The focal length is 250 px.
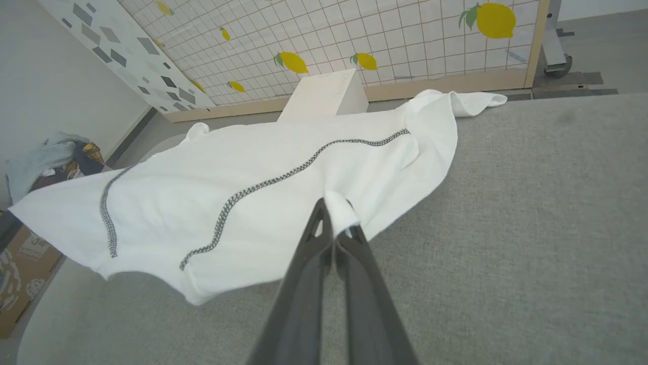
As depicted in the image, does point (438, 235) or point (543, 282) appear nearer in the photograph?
point (543, 282)

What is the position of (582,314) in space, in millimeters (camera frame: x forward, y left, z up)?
(136, -150, -76)

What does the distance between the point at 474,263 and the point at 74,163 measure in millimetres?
1694

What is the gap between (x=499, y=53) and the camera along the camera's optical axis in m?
0.62

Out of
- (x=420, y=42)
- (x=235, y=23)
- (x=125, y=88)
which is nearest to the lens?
(x=420, y=42)

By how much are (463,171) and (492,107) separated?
0.10 meters

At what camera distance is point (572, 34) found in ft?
2.21

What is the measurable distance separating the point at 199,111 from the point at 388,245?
1.46 metres

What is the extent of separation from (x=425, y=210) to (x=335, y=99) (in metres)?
0.62

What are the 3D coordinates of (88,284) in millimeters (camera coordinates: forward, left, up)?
(364, 356, -156)

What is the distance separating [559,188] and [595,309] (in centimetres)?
8.4

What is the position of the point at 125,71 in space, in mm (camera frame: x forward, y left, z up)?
(1265, 1027, 575)

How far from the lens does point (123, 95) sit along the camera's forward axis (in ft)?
5.55

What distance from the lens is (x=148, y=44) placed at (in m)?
1.03

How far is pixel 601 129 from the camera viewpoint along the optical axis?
0.637ft

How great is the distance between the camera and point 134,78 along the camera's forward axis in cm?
129.1

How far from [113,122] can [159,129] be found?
0.34 metres

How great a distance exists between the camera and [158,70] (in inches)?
45.50

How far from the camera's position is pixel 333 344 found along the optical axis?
17.8 cm

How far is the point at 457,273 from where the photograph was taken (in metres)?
0.17

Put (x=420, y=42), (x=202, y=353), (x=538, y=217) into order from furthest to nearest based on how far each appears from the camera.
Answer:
(x=420, y=42)
(x=202, y=353)
(x=538, y=217)

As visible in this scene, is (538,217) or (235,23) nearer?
(538,217)

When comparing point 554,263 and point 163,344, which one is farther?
point 163,344
